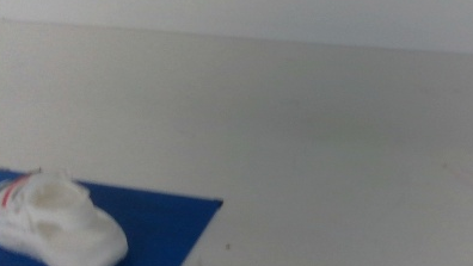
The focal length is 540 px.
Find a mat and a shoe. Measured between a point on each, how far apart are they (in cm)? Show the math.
Mat: pixel (165, 233), depth ~ 37.6 cm
Shoe: pixel (55, 229), depth ~ 32.9 cm
Gap in the image plane ~ 5.4 cm
Depth gap = 37.6 - 32.9 = 4.7 cm
Distance = sqrt(gap in the image plane**2 + depth gap**2) = sqrt(5.4**2 + 4.7**2) = 7.2 cm
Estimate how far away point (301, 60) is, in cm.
60.2
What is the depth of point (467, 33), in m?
0.588
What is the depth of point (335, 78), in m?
0.563
